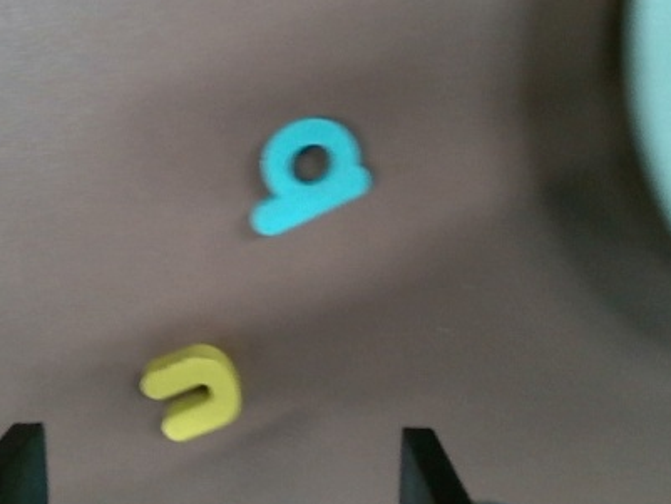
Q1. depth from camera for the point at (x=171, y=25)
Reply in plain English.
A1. Measured from the camera, the point at (x=171, y=25) is 158 millimetres away.

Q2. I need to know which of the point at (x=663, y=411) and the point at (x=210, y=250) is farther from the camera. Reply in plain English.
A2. In terms of distance to the camera, between the point at (x=663, y=411) and the point at (x=210, y=250) the larger belongs to the point at (x=663, y=411).

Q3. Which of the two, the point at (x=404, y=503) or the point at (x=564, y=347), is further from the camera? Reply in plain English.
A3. Between the point at (x=564, y=347) and the point at (x=404, y=503), the one that lies farther from the camera is the point at (x=564, y=347).

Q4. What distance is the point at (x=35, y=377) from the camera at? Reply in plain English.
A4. Relative to the camera, the point at (x=35, y=377) sits at a depth of 180 millimetres.

